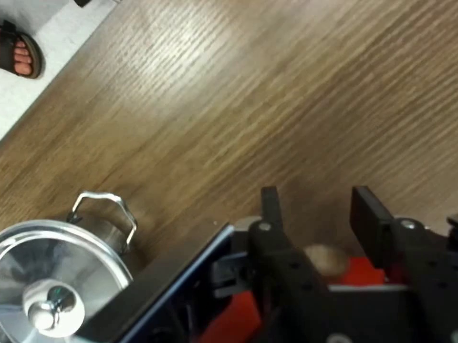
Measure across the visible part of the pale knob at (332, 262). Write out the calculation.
Actual size ≈ 2.5 cm
Edges: (317, 244), (342, 275)
Size in the image = √((342 - 317)² + (275 - 244)²) = 40 px
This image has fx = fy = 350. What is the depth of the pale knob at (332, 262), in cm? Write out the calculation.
Distance = focal length · actual size / size in the image = 350 · 2.5 / 40 = 21.9 cm
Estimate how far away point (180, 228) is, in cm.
21.8
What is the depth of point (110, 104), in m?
0.205
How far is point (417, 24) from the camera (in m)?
0.180
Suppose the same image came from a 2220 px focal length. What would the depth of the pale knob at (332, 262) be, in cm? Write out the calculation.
Distance = focal length · actual size / size in the image = 2220 · 2.5 / 40 = 138.8 cm
